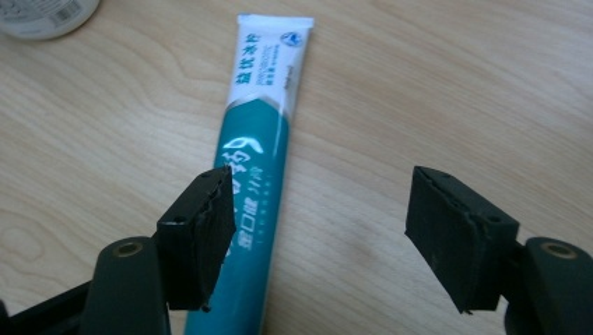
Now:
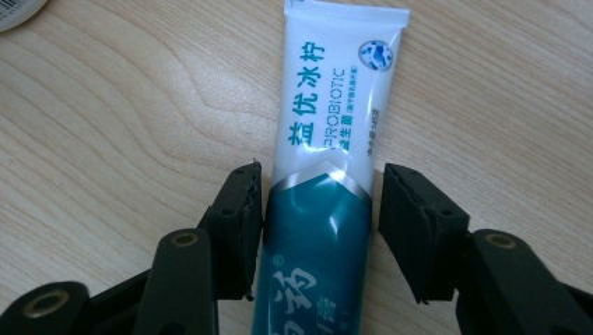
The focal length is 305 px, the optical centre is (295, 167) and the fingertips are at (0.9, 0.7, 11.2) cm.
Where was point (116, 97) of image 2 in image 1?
[125, 73]
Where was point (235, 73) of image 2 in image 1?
[206, 58]
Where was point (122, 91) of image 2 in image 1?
[130, 70]
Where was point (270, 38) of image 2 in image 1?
[230, 39]
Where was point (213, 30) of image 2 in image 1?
[194, 35]
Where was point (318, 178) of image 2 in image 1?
[253, 101]
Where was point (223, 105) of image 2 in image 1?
[197, 76]
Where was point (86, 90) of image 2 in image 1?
[104, 70]
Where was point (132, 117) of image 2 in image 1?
[135, 85]
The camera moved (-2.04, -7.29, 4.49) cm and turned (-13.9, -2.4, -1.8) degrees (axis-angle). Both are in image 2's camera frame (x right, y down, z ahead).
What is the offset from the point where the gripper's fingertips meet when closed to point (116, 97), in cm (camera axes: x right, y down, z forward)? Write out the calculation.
Match in image 1: (125, 73)
Lens distortion: small
With the camera's turn undone = (125, 73) rotated by (13.9, 2.4, 1.8) degrees = (128, -19)
Shift in y = -19 - 97 = -116 px
Pixels from centre = -19 - 167 = -186 px
Depth = (focal length · move down - pixels from centre · move ahead) / shift = (305 · (-7.29) - (-186) · 4.49) / (-116) = (-2223.45 - (-835.14)) / (-116) = -1388.31 / (-116) = 12.0 cm
Right of the camera = (x - centre x) · depth / focal length = (116 - 295) · 12.0 / 305 = -7.0 cm
Down from the camera = (y - centre y) · depth / focal length = (97 - 167) · 12.0 / 305 = -2.8 cm
Offset = (right, down, depth) - fingertips = (-7.0, -2.8, 12.0) - (0.9, 0.7, 11.2) = (-7.9, -3.5, 0.8) cm
Between the fingers? no
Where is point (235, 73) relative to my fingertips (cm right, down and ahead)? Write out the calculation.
Match in image 1: (206, 58)
Lens distortion: small
With the camera's turn undone = (206, 58) rotated by (13.9, 2.4, 1.8) degrees = (214, -36)
Shift in y = -36 - 73 = -109 px
Pixels from centre = -36 - 167 = -203 px
Depth = (focal length · move down - pixels from centre · move ahead) / shift = (305 · (-7.29) - (-203) · 4.49) / (-109) = (-2223.45 - (-911.47)) / (-109) = -1311.98 / (-109) = 12.0 cm
Right of the camera = (x - centre x) · depth / focal length = (235 - 295) · 12.0 / 305 = -2.4 cm
Down from the camera = (y - centre y) · depth / focal length = (73 - 167) · 12.0 / 305 = -3.7 cm
Offset = (right, down, depth) - fingertips = (-2.4, -3.7, 12.0) - (0.9, 0.7, 11.2) = (-3.3, -4.4, 0.8) cm
Between the fingers? no
